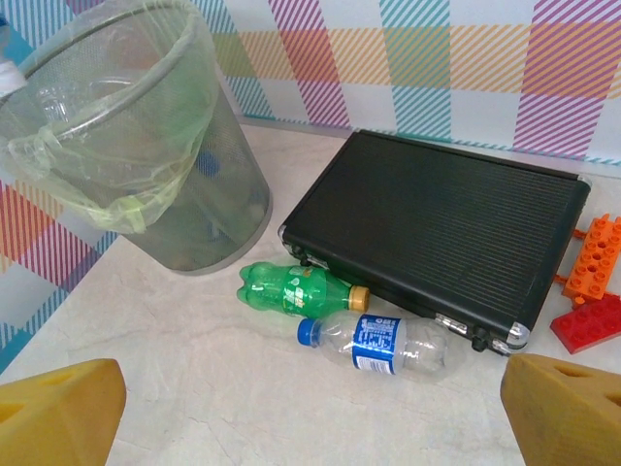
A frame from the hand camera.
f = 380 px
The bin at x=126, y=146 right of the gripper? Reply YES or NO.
NO

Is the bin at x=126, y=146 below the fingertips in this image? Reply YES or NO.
NO.

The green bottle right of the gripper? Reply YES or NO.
NO

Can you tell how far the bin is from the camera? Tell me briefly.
Close to 361 millimeters.

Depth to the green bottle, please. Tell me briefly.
Estimated at 436 millimeters.

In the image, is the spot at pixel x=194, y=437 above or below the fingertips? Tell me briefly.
The spot at pixel x=194, y=437 appears below the fingertips in the image.

